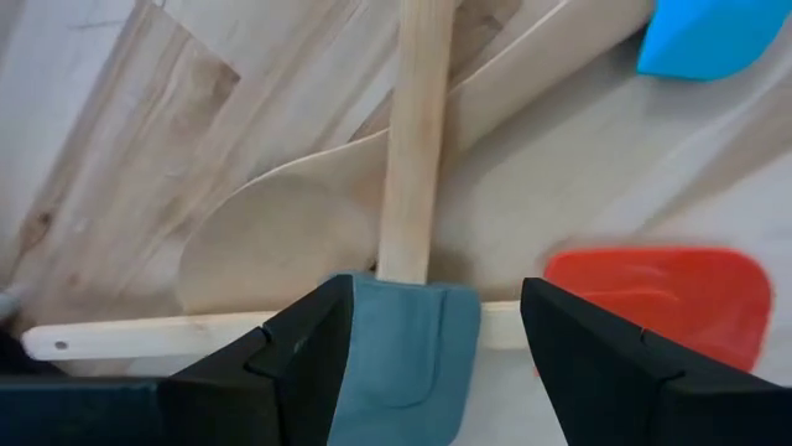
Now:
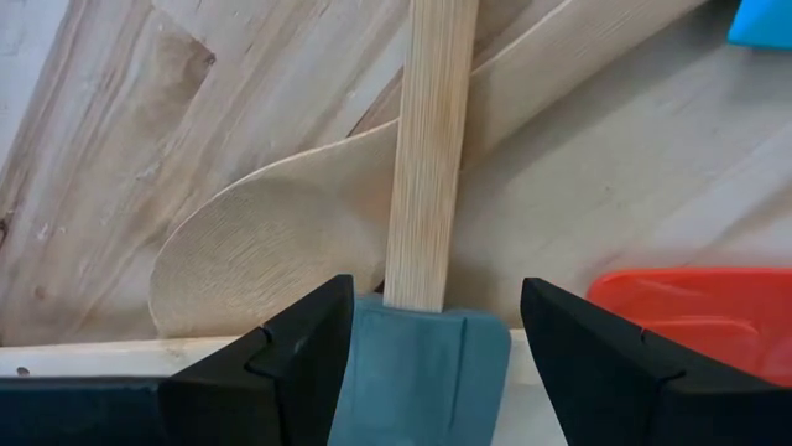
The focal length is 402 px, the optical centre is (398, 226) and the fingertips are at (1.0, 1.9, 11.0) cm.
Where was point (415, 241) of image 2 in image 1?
[402, 227]
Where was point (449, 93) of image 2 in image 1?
[430, 109]
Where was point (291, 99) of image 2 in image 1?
[303, 111]
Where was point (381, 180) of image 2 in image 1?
[376, 177]
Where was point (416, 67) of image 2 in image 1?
[403, 90]
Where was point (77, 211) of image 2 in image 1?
[114, 205]
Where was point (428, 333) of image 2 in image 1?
[414, 302]
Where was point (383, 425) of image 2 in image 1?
[375, 385]
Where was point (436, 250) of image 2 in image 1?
[420, 235]
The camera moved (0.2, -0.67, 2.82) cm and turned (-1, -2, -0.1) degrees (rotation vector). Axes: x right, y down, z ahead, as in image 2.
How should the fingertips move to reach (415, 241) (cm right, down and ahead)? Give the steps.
Match in image 1: (402, 227)
Lens distortion: small
Corrected for the turn = (402, 227) rotated by (1, 2, 0.1) degrees = (416, 220)
Parallax in y = 220 - 241 = -21 px
Pixels from centre = 220 - 226 = -6 px
Depth = (focal length * move down - pixels from centre * move ahead) / parallax = (402 * (-0.67) - (-6) * 2.82) / (-21) = (-269.34 - (-16.92)) / (-21) = -252.42 / (-21) = 12.0 cm
Right of the camera = (x - centre x) * depth / focal length = (415 - 398) * 12.0 / 402 = 0.5 cm
Down from the camera = (y - centre y) * depth / focal length = (241 - 226) * 12.0 / 402 = 0.4 cm
From the fingertips = (right, down, depth) - fingertips = (0.5, 0.4, 12.0) - (1.0, 1.9, 11.0) = (-0.5, -1.5, 1.0) cm
Between the fingers? maybe
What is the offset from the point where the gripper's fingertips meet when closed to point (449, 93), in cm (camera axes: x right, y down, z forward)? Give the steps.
Match in image 1: (430, 109)
Lens distortion: small
Corrected for the turn = (430, 109) rotated by (1, 2, 0.1) degrees = (445, 101)
Parallax in y = 101 - 93 = 8 px, too small to triangulate
Estimated depth ≈ 10.1 cm
Right of the camera = (x - centre x) * depth / focal length = (449 - 398) * 10.1 / 402 = 1.3 cm
Down from the camera = (y - centre y) * depth / focal length = (93 - 226) * 10.1 / 402 = -3.3 cm
From the fingertips = (right, down, depth) - fingertips = (1.3, -3.3, 10.1) - (1.0, 1.9, 11.0) = (0.3, -5.2, -0.9) cm
Between the fingers? no
